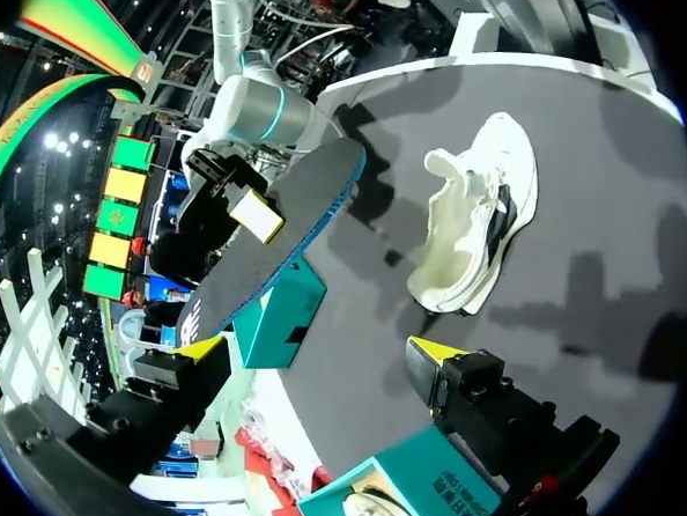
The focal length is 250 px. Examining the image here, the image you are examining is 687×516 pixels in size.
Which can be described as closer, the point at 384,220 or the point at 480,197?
the point at 480,197

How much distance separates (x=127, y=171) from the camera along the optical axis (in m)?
3.97

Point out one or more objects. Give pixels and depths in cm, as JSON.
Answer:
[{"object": "insole", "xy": [273, 249], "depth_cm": 15.8}]

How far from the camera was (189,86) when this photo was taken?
4.828 ft

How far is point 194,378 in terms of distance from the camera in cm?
6.4

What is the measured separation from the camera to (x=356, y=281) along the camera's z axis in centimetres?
52.0

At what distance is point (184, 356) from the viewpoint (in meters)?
0.07

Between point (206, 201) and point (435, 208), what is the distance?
25.5 cm

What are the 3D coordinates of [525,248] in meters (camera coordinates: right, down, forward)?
(0.246, -0.012, 0.263)

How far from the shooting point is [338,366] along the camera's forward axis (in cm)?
51.0

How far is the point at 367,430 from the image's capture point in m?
0.40

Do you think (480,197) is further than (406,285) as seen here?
No

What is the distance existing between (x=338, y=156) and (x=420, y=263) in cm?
17.6

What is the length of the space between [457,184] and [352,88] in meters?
0.68

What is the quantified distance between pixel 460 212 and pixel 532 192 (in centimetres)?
11.3

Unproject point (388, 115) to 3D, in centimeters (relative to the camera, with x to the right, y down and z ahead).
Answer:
(11.6, -35.6, 53.2)

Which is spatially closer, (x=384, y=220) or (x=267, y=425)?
(x=384, y=220)

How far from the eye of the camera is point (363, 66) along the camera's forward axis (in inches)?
79.42
